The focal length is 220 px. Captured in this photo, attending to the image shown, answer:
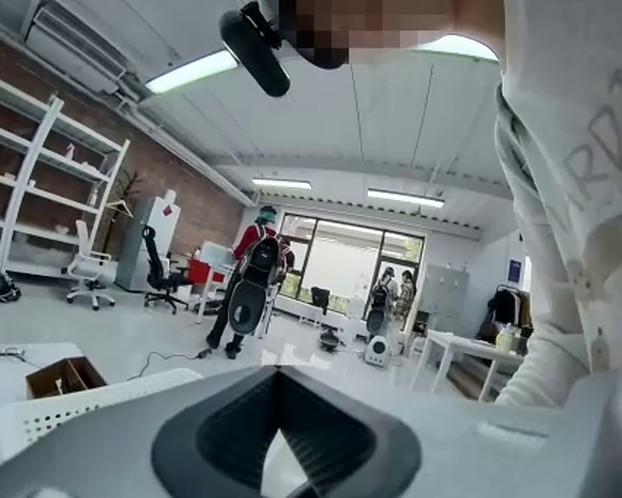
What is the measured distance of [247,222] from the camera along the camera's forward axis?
18.306 ft

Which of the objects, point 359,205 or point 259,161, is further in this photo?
point 359,205

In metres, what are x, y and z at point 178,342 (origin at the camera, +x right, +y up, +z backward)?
(-1.242, -0.905, -1.771)

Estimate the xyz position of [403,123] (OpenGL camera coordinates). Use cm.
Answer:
(110.8, 144.7, -235.5)

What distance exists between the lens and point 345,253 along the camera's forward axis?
534.9 cm

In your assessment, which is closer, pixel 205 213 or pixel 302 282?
pixel 205 213

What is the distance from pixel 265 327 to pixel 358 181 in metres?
3.070

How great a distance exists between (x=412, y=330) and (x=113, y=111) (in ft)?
20.976

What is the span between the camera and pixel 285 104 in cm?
244.8

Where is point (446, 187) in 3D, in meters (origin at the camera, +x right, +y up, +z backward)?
(2.018, 0.905, -3.072)

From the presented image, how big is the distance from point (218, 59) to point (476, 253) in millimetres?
5631

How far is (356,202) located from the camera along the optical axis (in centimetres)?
511.3

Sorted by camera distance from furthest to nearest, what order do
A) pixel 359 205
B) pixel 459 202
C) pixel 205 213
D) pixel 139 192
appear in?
pixel 359 205
pixel 205 213
pixel 459 202
pixel 139 192

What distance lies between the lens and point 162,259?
8.375 feet

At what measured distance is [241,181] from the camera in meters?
5.076

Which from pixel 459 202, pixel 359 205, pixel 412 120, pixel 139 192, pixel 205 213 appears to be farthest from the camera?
pixel 359 205

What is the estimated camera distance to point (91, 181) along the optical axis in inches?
81.93

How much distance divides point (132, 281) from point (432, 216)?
19.148 ft

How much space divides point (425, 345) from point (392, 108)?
244.0cm

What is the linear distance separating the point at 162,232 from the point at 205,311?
1.414 m

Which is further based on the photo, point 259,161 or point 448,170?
point 259,161

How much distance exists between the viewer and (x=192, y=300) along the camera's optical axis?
11.061 feet

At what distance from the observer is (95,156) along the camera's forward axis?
207.5cm
